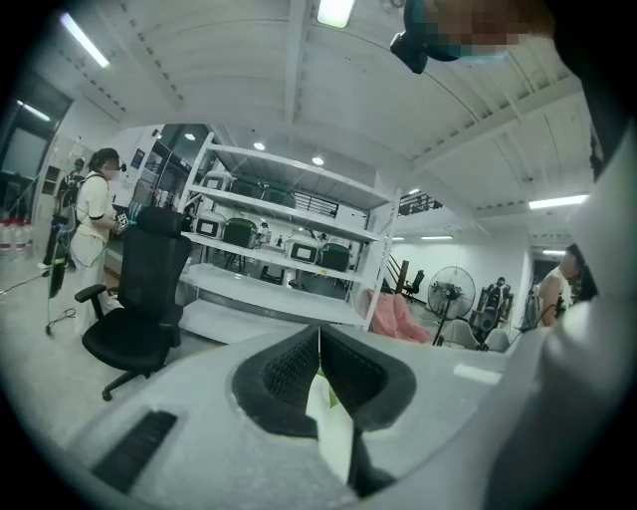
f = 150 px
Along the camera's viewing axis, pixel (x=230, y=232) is 1.27 metres out.
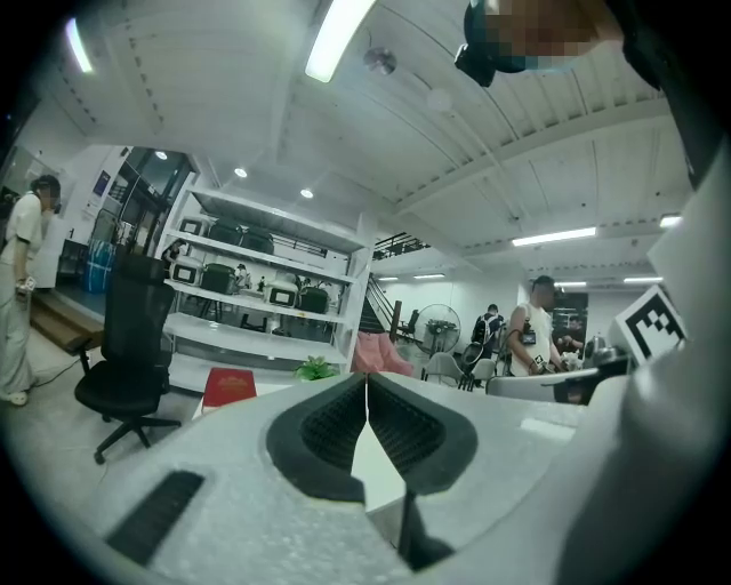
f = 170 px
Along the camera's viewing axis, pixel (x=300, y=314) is 1.51 metres out.
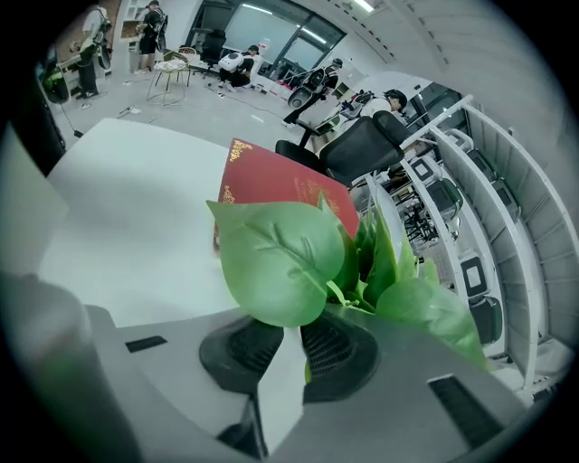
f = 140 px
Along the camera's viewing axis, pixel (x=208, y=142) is 0.21 metres out.
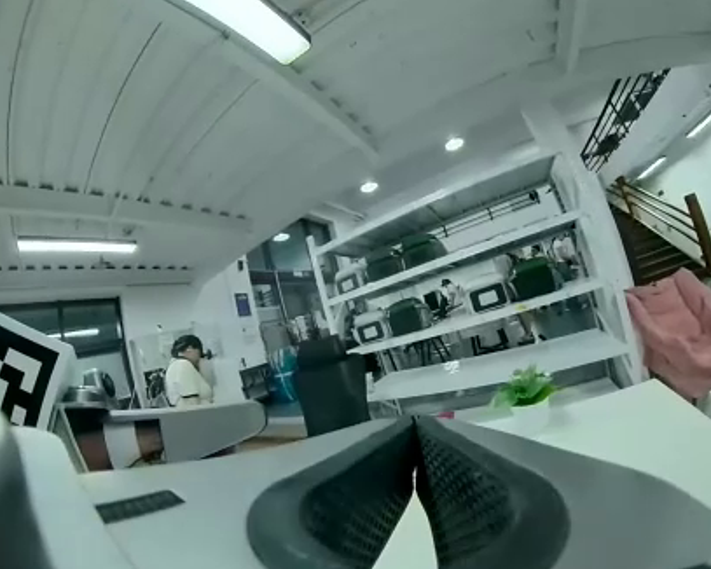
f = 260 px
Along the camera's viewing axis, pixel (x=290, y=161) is 2.58 metres out.
